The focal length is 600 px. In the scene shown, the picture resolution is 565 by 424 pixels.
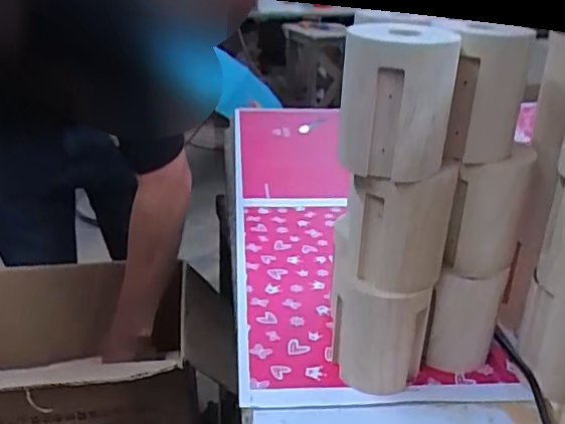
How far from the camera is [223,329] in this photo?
2.756ft

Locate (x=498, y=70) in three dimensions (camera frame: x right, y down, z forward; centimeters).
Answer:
(16.9, -11.0, 46.7)

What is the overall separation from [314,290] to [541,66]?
32.6cm

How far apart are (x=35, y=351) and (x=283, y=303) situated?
0.467 meters

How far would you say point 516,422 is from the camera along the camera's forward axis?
51.0 cm

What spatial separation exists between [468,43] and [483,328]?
25.2 cm

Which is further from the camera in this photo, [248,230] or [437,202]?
[248,230]

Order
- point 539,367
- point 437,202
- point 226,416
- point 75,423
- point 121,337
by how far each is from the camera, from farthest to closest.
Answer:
point 226,416 → point 121,337 → point 75,423 → point 539,367 → point 437,202

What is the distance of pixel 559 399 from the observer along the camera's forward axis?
502 millimetres

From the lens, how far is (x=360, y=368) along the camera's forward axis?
0.541 metres

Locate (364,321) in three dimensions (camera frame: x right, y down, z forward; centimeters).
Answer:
(7.0, 9.3, 51.0)

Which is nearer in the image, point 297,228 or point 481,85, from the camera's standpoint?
point 481,85

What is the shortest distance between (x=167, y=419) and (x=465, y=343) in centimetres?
38.8

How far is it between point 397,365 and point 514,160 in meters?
0.202

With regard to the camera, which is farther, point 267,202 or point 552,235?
point 267,202

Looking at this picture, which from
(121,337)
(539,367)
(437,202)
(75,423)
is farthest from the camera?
(121,337)

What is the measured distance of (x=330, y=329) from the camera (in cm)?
59.8

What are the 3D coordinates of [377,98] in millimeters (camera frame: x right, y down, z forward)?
(70, -84, 442)

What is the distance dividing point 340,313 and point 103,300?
17.97 inches

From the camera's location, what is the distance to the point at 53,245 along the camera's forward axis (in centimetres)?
116.0

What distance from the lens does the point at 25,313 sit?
0.903m

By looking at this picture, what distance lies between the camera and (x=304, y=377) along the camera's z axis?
539mm

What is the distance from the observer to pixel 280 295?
66.7 centimetres
